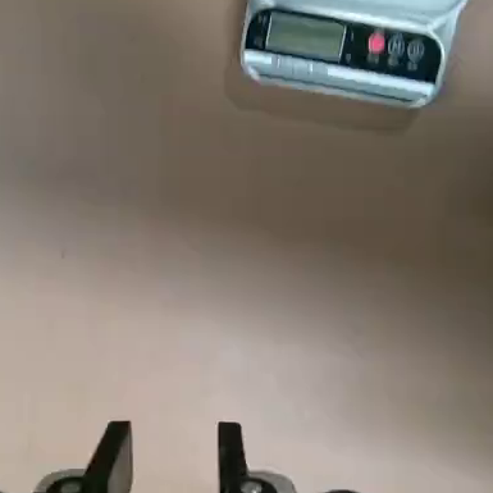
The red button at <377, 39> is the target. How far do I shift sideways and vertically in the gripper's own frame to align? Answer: Right 12.9 cm and up 20.1 cm
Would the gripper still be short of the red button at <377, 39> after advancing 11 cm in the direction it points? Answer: Yes
